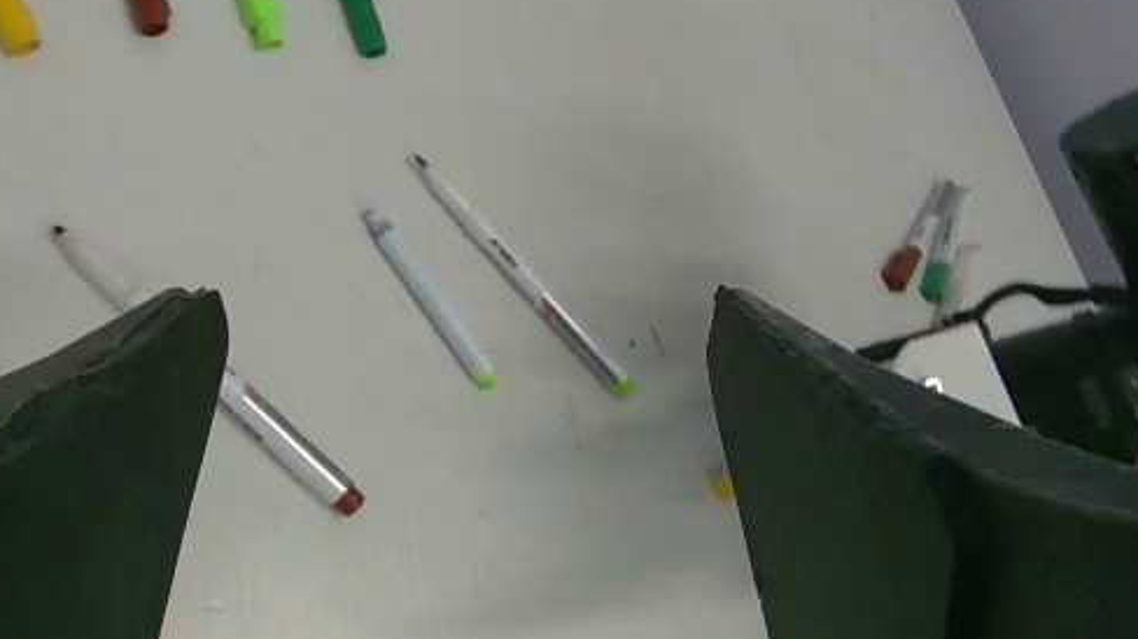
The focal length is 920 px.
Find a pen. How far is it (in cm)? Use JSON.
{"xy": [476, 229], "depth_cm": 37.8}
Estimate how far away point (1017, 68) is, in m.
0.801
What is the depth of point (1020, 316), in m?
0.611
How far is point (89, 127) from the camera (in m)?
0.311
